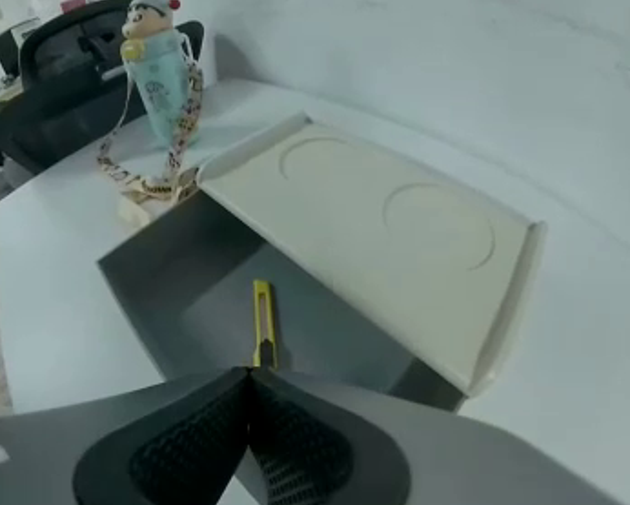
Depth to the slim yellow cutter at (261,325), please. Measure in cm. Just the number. 20.7
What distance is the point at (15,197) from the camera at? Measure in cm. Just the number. 29.7
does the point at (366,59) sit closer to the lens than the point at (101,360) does No
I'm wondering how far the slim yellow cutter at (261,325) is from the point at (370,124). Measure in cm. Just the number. 35.8
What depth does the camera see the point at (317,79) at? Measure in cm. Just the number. 45.7
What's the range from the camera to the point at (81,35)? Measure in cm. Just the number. 30.5
